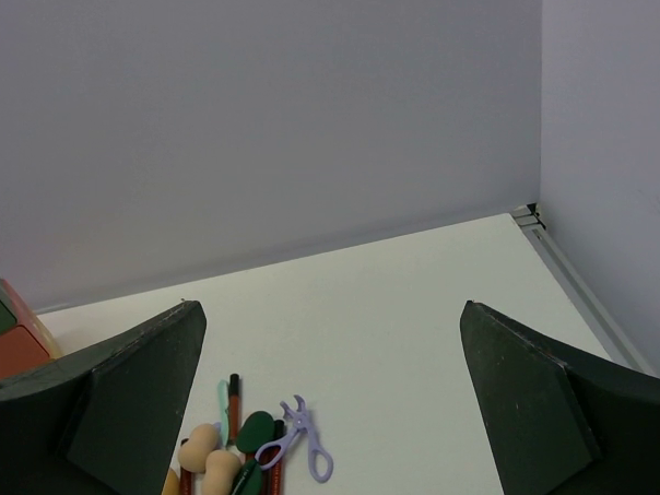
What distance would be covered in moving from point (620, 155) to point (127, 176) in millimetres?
722

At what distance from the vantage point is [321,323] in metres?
0.639

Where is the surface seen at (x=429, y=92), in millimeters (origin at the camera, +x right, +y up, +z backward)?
(153, 238, -659)

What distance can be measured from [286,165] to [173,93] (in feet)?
0.675

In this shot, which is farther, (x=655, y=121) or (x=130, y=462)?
(x=655, y=121)

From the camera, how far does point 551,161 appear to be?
68.0cm

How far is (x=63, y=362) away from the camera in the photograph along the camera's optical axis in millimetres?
91

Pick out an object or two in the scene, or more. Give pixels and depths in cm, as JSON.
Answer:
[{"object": "orange drawer", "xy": [10, 351], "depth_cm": 57.8}]

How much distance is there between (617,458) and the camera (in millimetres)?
66

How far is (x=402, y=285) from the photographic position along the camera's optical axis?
663mm

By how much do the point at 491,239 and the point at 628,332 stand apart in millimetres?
237

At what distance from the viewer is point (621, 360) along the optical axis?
47.6 cm

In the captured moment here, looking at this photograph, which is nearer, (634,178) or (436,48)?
(634,178)

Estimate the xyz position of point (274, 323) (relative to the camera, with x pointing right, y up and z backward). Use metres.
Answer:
(-0.085, -0.118, -0.666)

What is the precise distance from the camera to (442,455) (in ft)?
1.425

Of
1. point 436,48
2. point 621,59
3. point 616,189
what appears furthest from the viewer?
point 436,48

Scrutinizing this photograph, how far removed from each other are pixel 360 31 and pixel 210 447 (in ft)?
1.887

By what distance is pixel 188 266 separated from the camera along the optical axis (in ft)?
2.778
